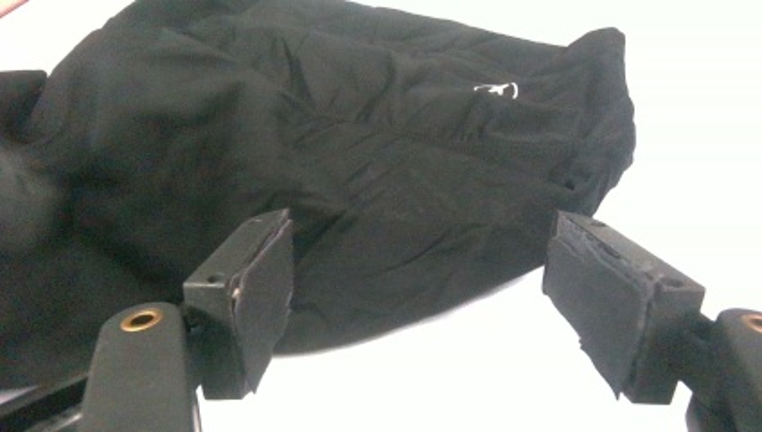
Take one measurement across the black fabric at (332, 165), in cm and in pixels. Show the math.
Physical size ≈ 27.1 cm
Edges: (64, 189), (633, 140)
Apparent size = sqrt((633 - 64)^2 + (189 - 140)^2) = 571 px
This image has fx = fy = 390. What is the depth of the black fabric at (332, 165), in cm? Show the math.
Depth = focal length * physical size / apparent size = 390 * 27.1 / 571 = 18.5 cm
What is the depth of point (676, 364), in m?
0.065
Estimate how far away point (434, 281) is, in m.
0.158
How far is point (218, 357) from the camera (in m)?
0.069
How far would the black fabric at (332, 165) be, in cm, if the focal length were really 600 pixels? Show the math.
Depth = focal length * physical size / apparent size = 600 * 27.1 / 571 = 28.5 cm
